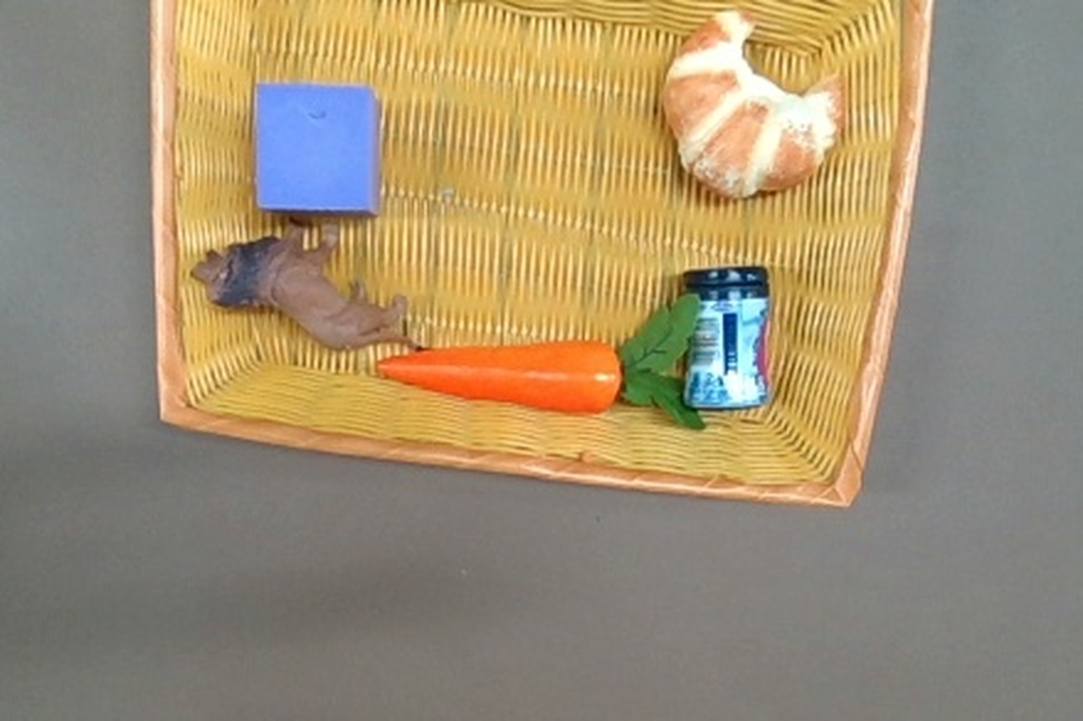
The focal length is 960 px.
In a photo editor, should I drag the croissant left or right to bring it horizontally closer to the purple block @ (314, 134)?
Left

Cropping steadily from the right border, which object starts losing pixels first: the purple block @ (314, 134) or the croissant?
The croissant

